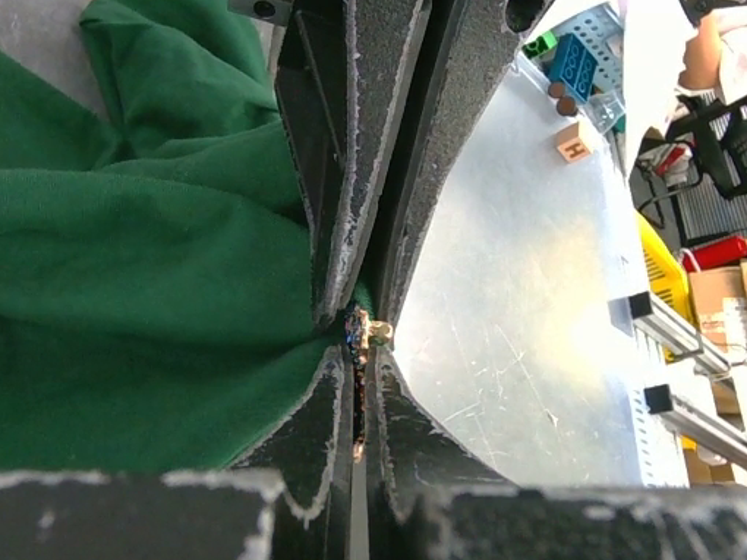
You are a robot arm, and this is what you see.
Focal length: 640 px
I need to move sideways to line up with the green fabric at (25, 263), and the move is 4.2 inches to the left.
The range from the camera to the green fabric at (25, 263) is 7.9 inches.
